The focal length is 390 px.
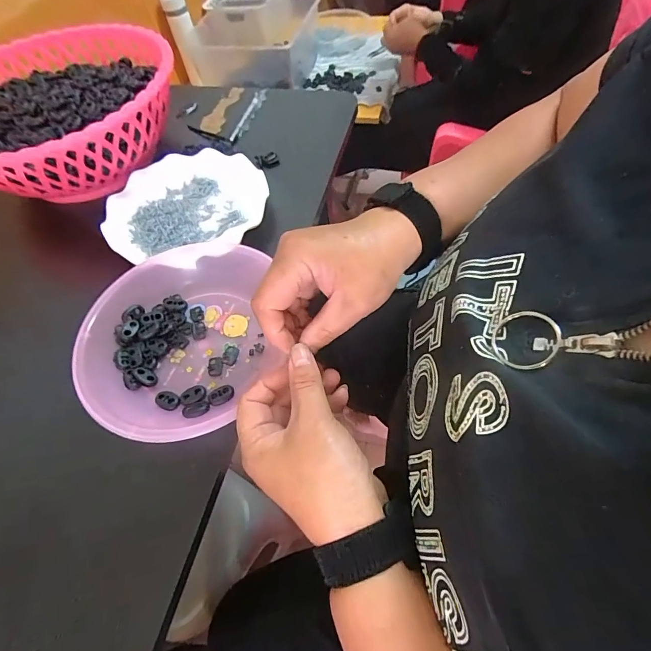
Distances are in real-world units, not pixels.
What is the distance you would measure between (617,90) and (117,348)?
0.404 metres

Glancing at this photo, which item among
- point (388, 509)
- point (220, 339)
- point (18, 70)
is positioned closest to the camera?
point (388, 509)

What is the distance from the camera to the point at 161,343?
1.181 ft

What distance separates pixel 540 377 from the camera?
16.5 cm

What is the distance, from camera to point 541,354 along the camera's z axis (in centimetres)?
17.4

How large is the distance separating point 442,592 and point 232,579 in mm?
612

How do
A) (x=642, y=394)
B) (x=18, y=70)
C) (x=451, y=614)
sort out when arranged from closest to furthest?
(x=642, y=394), (x=451, y=614), (x=18, y=70)

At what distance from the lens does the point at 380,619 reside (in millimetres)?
187

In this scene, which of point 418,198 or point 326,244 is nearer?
point 326,244

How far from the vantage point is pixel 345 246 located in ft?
0.818

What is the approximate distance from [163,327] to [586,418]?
336 mm

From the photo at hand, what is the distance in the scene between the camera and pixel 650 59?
0.604 feet

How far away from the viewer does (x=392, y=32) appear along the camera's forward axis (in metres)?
0.951

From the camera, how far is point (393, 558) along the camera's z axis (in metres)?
0.203

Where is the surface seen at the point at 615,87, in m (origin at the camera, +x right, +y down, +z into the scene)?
(0.150, -0.123, 0.197)

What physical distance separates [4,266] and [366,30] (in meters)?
1.246

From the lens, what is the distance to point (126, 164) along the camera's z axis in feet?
1.517

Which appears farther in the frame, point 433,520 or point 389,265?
point 389,265

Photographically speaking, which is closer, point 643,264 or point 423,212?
point 643,264

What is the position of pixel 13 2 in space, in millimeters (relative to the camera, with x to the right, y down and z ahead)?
(-564, -586, 709)

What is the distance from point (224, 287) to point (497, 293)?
274mm

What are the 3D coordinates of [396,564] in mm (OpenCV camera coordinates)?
(38, 126, 203)

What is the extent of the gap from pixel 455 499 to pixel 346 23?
144.2cm
